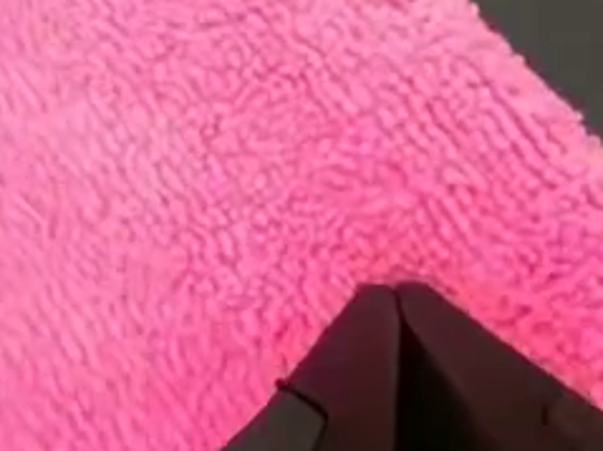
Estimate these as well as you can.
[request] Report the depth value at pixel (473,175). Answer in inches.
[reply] 4.6 inches.
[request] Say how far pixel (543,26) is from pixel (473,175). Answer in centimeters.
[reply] 2.7 centimeters.
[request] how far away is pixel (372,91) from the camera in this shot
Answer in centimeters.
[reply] 12.3 centimeters.
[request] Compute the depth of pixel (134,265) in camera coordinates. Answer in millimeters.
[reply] 128 millimeters.
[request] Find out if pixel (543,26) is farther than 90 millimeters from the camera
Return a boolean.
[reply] True
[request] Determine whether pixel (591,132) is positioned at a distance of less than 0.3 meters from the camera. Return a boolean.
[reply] True
